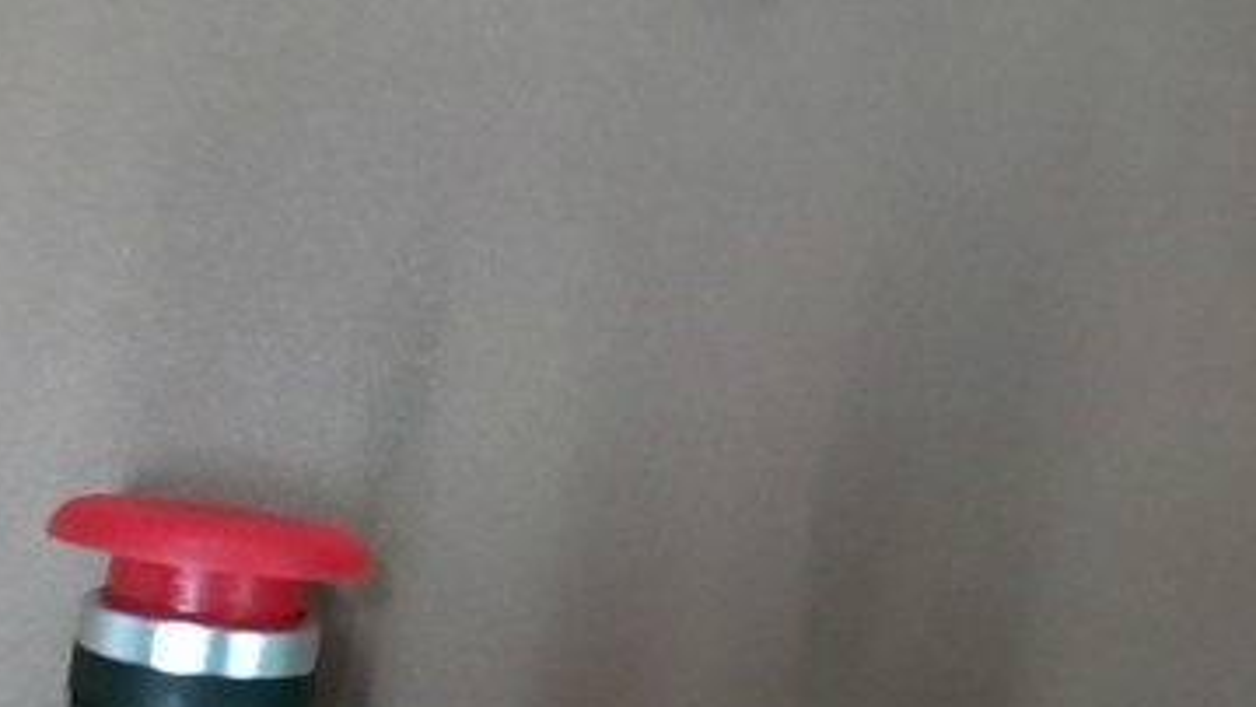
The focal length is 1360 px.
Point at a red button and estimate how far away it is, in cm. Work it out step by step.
Position in the image: (211, 565)
Opposite edges: (200, 621), (214, 506)
Apparent size = sqrt((214 - 200)^2 + (621 - 506)^2) = 116 px
Actual size ≈ 1.4 cm
Distance from the camera = focal length * actual size / apparent size = 1360 * 1.4 / 116 = 16.4 cm
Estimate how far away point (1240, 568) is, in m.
0.192
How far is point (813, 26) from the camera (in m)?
0.196
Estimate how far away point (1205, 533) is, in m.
0.192
